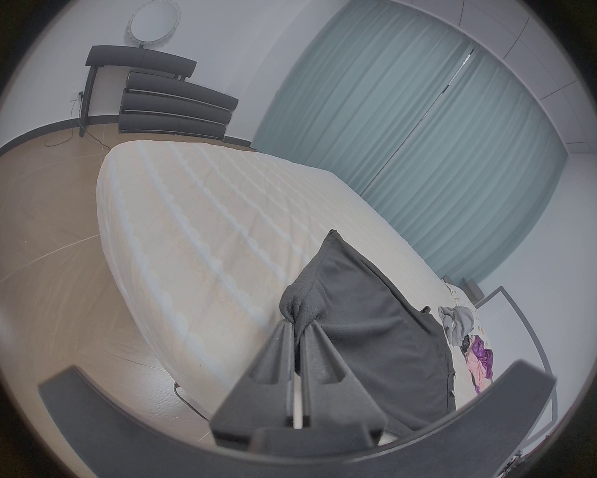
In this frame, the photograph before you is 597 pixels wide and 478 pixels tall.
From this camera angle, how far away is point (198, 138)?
4.592ft

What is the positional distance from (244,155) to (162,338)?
0.555 meters

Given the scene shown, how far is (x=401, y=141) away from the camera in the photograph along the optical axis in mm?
1237

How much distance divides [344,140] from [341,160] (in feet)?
0.737

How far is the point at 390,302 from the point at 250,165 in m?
0.555

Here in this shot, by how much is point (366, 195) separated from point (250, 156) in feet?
4.446

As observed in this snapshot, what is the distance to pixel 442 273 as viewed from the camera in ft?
4.513

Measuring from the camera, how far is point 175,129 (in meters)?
1.154

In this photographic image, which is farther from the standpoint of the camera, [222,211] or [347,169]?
[347,169]

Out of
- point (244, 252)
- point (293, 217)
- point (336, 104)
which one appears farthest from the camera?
point (336, 104)

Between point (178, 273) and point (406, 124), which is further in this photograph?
point (406, 124)

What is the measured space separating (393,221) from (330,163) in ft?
2.999

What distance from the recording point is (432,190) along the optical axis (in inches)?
48.56

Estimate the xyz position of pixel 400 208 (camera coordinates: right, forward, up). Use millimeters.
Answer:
(1019, 1430, 301)

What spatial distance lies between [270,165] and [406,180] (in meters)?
1.405

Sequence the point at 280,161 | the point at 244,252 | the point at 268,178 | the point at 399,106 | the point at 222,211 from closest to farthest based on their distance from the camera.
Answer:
the point at 244,252, the point at 222,211, the point at 268,178, the point at 280,161, the point at 399,106

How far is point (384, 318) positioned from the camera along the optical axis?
0.284 meters

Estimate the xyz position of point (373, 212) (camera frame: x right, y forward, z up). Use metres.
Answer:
(0.560, 1.133, 0.198)

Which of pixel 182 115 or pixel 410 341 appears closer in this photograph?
pixel 410 341

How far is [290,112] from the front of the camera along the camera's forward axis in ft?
5.491

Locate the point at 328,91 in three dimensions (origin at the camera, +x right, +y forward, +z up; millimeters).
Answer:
(330, 1382, 1643)

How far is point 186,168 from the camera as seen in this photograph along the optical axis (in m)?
0.288

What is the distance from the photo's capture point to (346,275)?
0.325 metres
